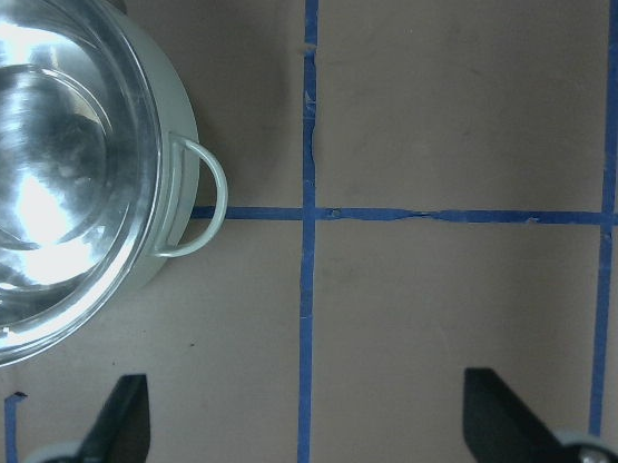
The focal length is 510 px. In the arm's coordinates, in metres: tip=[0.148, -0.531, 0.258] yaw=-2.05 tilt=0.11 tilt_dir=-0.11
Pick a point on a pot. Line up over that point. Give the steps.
Pot: at (55, 154)
Going straight down, the gripper lands at: (294, 272)
Error right in the picture: about -0.165 m
Error up in the picture: about 0.094 m
Picture right, in the arm's axes = (cos(yaw), sin(yaw)) = (cos(-2.05), sin(-2.05)) = (-0.461, -0.887)
Picture up, in the arm's axes = (-sin(yaw), cos(yaw)) = (0.887, -0.461)
Move = error right * picture right + error up * picture up = -0.165 * (-0.461, -0.887) + 0.094 * (0.887, -0.461) = (0.159, 0.103) m
Target = tip + move = (0.148, -0.531) + (0.159, 0.103) = (0.307, -0.428) m
Distance to move = sqrt(0.159^2 + 0.103^2) = 0.189 m
Lined up already (within 0.02 m)? 0.189 >= 0.02, so no
